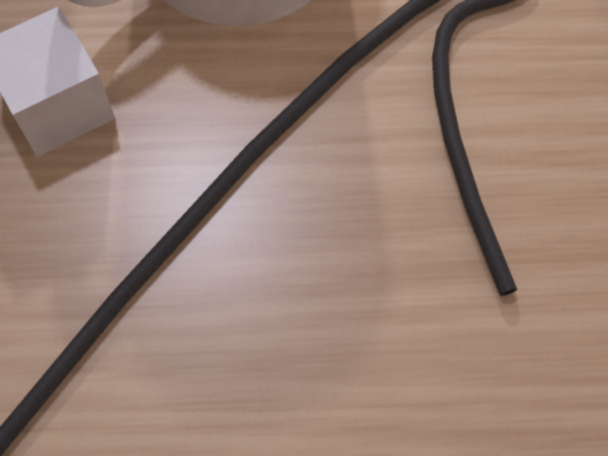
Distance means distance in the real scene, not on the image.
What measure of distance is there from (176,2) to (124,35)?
22 mm

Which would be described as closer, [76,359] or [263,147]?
[76,359]

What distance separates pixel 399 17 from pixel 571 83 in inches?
2.55

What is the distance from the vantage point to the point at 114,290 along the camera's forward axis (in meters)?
0.30

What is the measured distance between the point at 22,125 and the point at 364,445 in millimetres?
146

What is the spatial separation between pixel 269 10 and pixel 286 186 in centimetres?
6.6

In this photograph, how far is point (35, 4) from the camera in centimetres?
34.4

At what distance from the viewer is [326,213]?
0.31 metres

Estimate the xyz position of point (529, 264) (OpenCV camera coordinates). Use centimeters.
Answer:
(7.3, 1.2, 30.6)

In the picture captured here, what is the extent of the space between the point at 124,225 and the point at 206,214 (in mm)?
27

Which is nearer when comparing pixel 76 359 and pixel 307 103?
pixel 76 359

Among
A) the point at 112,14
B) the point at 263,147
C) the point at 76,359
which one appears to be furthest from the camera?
the point at 112,14

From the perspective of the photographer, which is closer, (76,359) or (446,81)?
(76,359)

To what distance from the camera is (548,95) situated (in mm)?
330

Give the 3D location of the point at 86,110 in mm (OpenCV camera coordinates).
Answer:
(-72, -39, 313)

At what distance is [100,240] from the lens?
0.31 metres

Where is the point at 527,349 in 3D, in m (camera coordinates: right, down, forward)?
(0.070, 0.038, 0.296)

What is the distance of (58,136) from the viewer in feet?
1.04

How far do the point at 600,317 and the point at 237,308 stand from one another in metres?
0.12

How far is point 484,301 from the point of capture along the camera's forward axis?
0.30 m

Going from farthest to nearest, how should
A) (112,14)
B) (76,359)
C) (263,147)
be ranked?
(112,14) > (263,147) > (76,359)

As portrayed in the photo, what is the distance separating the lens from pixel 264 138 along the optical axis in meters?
0.32

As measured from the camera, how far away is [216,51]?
33.6 cm
